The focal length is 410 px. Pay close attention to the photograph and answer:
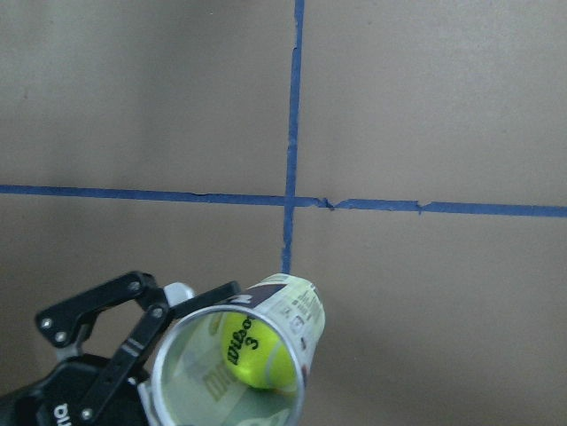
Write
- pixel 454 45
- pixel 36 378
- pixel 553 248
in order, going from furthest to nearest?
pixel 36 378 → pixel 454 45 → pixel 553 248

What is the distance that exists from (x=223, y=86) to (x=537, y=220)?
0.335 m

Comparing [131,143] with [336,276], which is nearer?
[336,276]

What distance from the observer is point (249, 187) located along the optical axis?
1.389 feet

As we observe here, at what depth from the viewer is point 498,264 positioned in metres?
0.376

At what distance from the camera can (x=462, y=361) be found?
0.374 metres

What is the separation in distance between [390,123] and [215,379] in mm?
283

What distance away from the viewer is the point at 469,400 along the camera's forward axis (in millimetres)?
370

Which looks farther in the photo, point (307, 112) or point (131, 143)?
point (131, 143)

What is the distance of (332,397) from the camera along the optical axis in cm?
39.0

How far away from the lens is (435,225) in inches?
15.29

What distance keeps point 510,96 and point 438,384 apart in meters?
0.278

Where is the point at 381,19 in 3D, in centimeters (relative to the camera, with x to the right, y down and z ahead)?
(9.8, -19.4, 41.6)

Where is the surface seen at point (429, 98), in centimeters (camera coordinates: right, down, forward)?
(14.1, -11.0, 40.0)

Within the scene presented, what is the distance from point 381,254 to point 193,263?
7.51 inches

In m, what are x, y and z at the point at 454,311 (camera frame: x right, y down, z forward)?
(0.157, 0.093, 0.379)

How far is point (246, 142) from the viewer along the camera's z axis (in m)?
0.428

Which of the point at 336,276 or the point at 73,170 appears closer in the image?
the point at 336,276

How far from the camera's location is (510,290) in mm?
372

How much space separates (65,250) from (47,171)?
0.307 feet

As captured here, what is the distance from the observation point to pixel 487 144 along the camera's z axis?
38.7 centimetres

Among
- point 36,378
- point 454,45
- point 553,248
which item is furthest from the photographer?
point 36,378

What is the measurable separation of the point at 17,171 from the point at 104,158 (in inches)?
4.39
